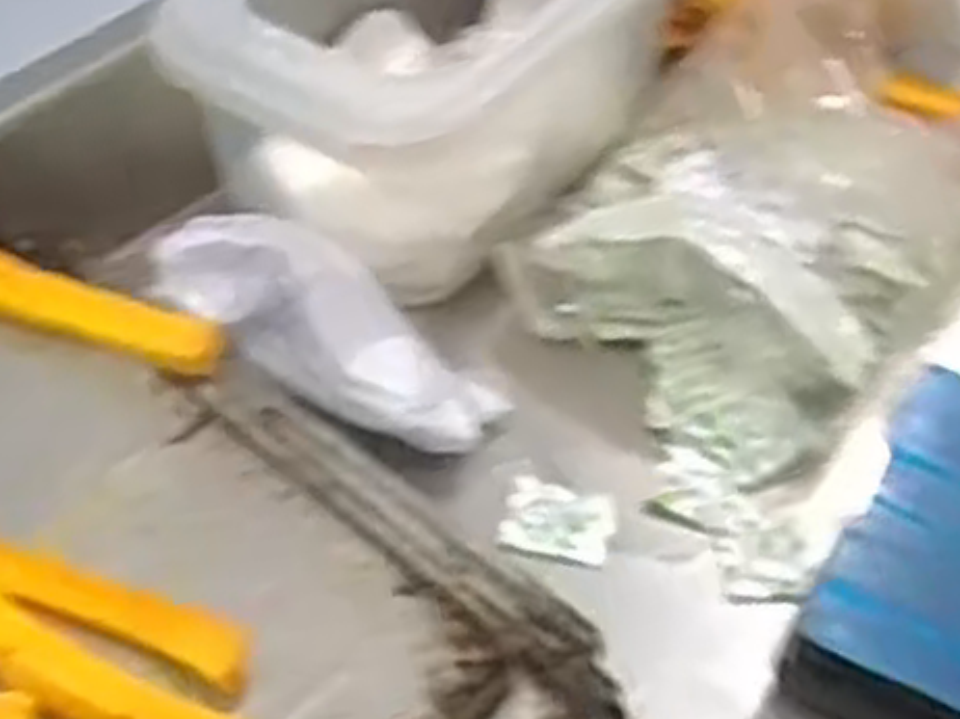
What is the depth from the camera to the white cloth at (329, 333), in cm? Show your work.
Edges: (175, 225), (482, 438)
True size across the line of sight ≈ 16.0 cm
Size in pixels = √((482 − 175)² + (438 − 225)²) = 374 px
Focal length ≈ 1620 px
Depth = focal length × true size ÷ size in pixels = 1620 × 16.0 ÷ 374 = 69.3 cm
